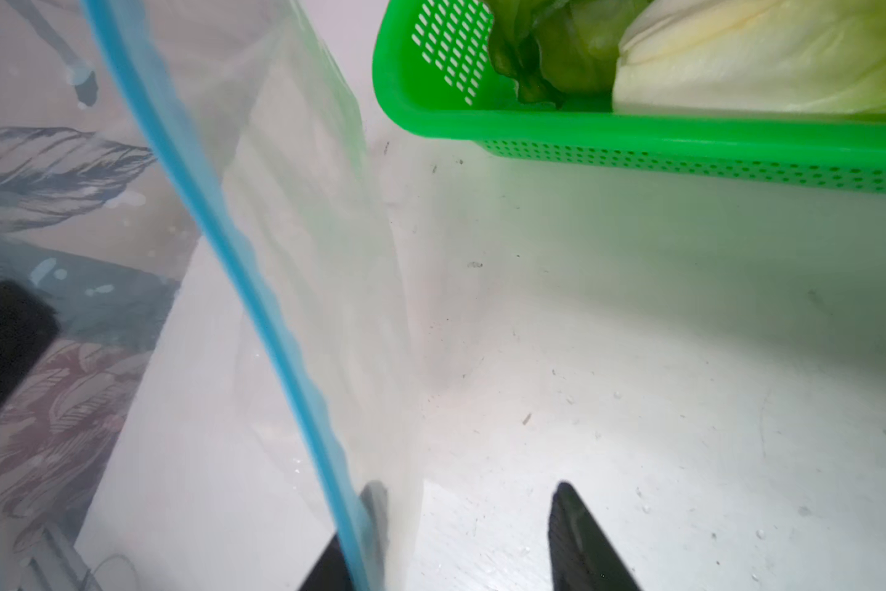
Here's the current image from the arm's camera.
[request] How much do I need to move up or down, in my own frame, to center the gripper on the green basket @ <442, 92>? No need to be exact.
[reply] up by 59 millimeters
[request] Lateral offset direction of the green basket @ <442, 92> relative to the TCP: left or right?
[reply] left
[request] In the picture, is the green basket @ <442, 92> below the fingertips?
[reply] no
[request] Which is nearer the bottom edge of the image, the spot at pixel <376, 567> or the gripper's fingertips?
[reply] the spot at pixel <376, 567>
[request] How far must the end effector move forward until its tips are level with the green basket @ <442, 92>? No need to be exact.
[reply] 262 millimeters
